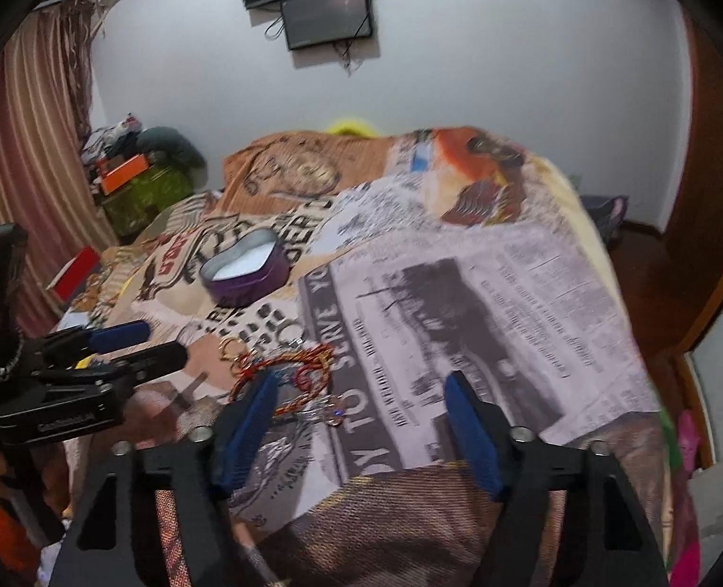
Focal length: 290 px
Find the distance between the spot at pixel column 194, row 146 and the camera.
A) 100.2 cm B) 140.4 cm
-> B)
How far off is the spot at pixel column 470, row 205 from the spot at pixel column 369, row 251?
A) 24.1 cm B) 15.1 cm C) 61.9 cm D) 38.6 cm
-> A)
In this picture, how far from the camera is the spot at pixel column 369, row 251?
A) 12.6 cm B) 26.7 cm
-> B)
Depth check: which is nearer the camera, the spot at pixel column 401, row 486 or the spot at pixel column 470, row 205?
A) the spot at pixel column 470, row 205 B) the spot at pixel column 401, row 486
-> B)
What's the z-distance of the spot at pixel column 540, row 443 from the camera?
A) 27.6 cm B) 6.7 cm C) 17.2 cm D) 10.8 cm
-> B)
